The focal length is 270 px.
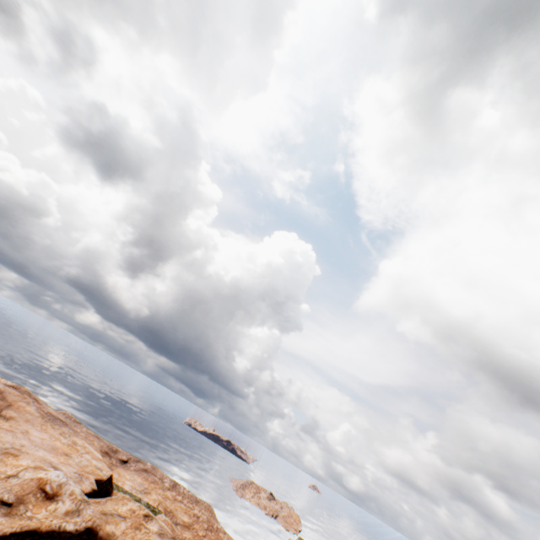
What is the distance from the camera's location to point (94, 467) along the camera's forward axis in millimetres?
28484

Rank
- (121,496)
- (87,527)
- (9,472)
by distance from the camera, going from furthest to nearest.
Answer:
(121,496) > (9,472) > (87,527)

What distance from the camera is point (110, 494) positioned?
28547 mm

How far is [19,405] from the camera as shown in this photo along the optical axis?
94.3 ft

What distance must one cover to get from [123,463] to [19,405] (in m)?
17.6

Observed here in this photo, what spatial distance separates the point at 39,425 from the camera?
28.5m

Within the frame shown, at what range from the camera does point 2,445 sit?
72.0 ft

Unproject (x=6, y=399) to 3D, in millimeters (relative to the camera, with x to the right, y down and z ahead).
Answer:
(-27161, 13341, 27812)

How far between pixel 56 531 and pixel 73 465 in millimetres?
11314

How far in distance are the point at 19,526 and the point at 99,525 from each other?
17.3 ft

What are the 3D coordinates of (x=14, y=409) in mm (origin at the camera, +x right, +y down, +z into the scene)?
(-26129, 14295, 27641)

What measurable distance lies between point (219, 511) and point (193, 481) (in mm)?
13644

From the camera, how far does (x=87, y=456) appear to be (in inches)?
1176

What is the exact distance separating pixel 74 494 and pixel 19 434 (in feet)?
32.7

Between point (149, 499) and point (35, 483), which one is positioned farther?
point (149, 499)

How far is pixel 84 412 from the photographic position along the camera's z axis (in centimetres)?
7862

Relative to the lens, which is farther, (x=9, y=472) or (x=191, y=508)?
(x=191, y=508)

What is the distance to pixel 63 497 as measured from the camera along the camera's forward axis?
19500mm

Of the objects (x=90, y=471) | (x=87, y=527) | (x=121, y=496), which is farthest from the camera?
(x=90, y=471)

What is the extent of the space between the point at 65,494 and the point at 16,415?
43.2 feet

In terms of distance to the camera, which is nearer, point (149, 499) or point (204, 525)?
point (149, 499)

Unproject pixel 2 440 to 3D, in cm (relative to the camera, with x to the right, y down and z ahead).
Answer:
(-2210, 1414, 2234)

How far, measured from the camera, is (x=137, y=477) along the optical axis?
38031 mm
